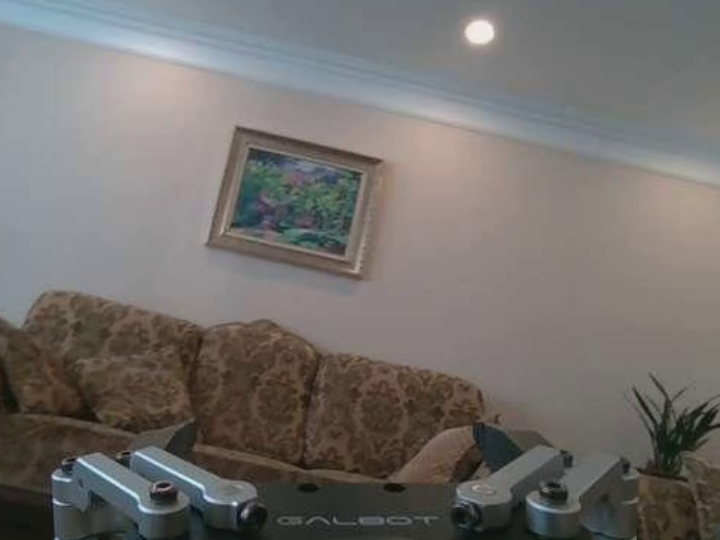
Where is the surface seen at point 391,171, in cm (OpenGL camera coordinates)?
(15.7, 49.9, -302.0)

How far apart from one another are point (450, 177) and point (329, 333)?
1.03 meters

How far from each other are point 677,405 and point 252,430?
2.11 m

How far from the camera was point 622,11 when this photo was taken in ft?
8.11

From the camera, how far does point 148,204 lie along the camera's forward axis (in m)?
2.77

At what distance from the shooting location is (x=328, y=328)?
9.104ft

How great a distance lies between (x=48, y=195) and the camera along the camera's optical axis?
2.69 meters

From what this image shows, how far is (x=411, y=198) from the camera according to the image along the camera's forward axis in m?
3.00

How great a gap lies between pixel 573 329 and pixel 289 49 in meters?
2.02

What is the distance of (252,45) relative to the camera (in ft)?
9.89

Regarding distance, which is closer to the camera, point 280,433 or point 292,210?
point 280,433

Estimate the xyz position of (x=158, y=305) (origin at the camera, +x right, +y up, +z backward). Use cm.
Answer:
(-94.9, -16.7, -266.1)

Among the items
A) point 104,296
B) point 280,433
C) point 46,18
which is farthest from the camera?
point 46,18

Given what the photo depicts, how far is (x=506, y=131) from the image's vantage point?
10.390 ft

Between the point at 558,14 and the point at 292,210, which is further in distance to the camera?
the point at 292,210

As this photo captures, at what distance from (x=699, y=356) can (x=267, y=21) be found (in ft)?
8.97

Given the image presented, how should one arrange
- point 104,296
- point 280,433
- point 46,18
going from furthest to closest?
point 46,18, point 104,296, point 280,433

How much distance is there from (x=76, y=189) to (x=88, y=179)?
0.08 meters

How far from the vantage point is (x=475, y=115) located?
315.4 cm

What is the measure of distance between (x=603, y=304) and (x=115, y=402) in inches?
92.83

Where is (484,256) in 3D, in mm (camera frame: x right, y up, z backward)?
(617, 65, -2990)

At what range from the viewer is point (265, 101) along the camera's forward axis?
299.8cm

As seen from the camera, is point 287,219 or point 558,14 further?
point 287,219
